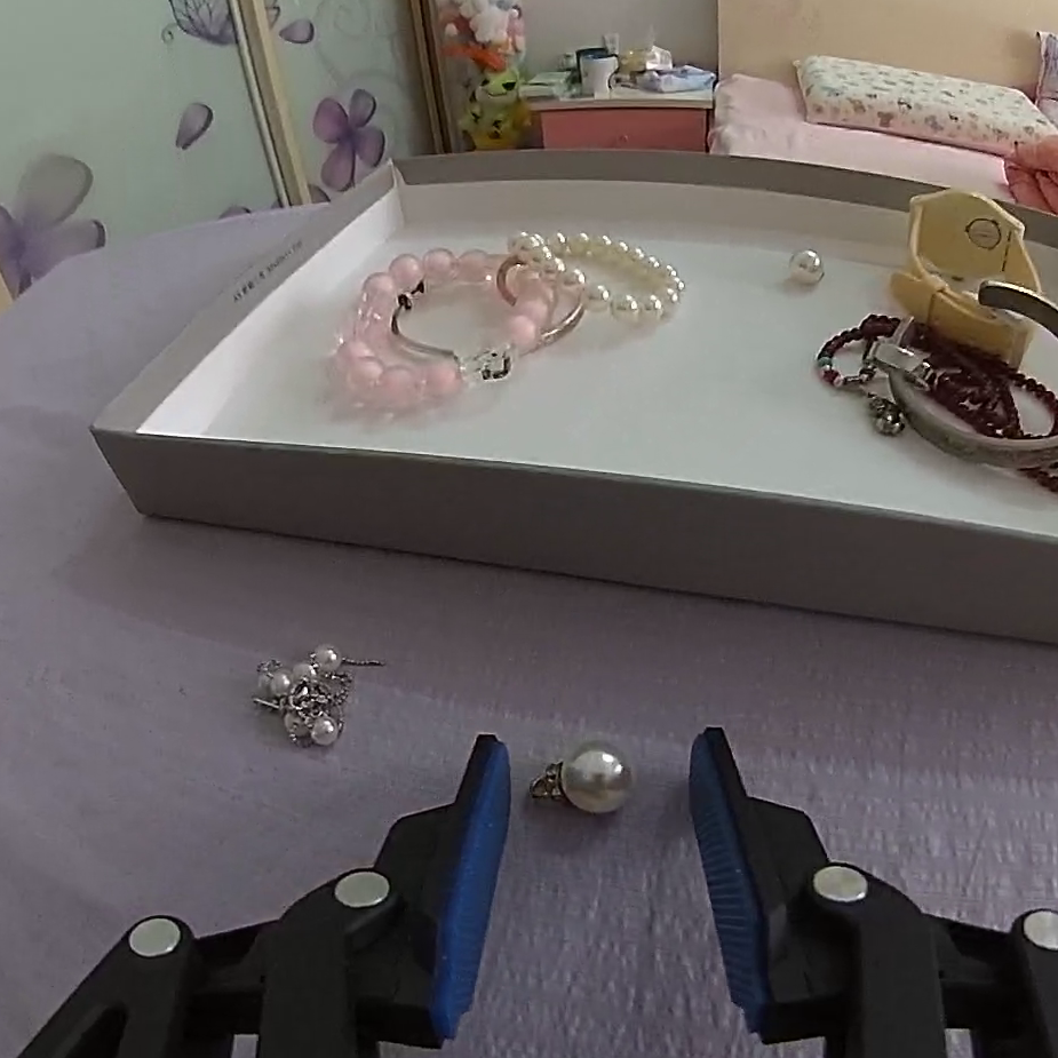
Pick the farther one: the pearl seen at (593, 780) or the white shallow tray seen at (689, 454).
the white shallow tray
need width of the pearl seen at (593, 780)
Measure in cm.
1.3 centimetres
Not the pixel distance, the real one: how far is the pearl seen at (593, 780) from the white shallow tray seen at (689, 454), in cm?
9.4 centimetres
